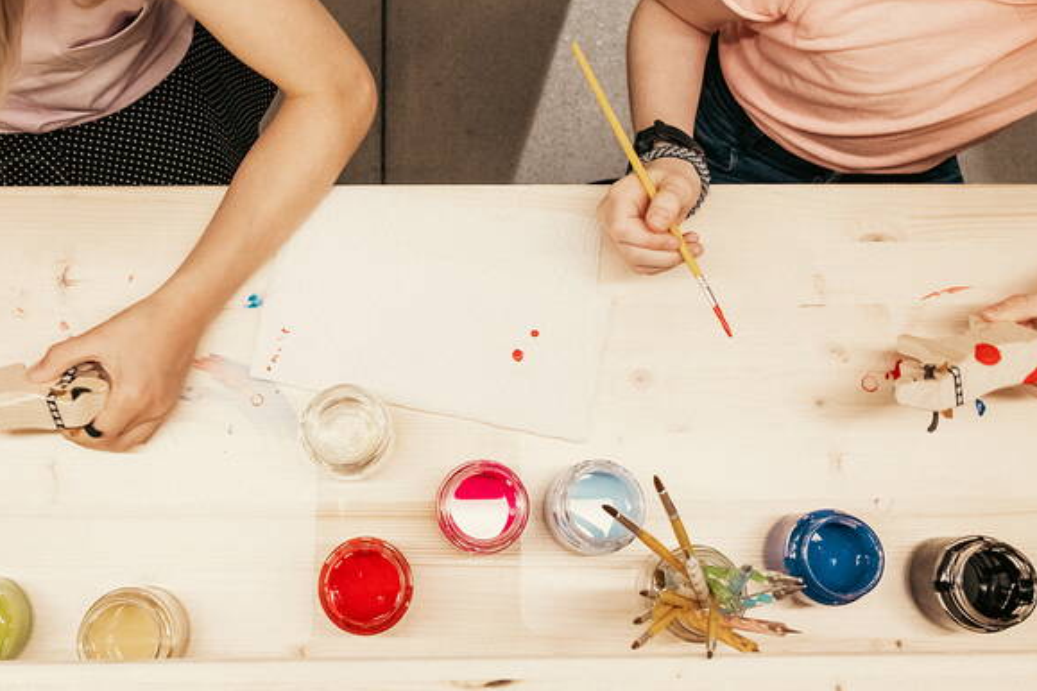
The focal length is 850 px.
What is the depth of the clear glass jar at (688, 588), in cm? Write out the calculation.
Edge pixels: (640, 593), (742, 593)
Real size parallel to the image plane ~ 7.1 cm
Apparent size = 742 - 640 = 102 px
Depth = focal length * real size / apparent size = 850 * 7.1 / 102 = 59.2 cm
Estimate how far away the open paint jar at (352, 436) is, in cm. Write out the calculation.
Edge pixels: (300, 431), (393, 431)
Real size parallel to the image plane ~ 7.0 cm
Apparent size = 393 - 300 = 93 px
Depth = focal length * real size / apparent size = 850 * 7.0 / 93 = 64.0 cm
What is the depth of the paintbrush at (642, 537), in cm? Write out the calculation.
Edge pixels: (606, 504), (687, 576)
Real size parallel to the image plane ~ 6.7 cm
Apparent size = sqrt((687 - 606)**2 + (576 - 504)**2) = 108 px
Depth = focal length * real size / apparent size = 850 * 6.7 / 108 = 52.7 cm
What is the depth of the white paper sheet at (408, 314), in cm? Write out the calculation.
Edge pixels: (261, 314), (607, 314)
Real size parallel to the image plane ~ 28.2 cm
Apparent size = 607 - 261 = 346 px
Depth = focal length * real size / apparent size = 850 * 28.2 / 346 = 69.3 cm
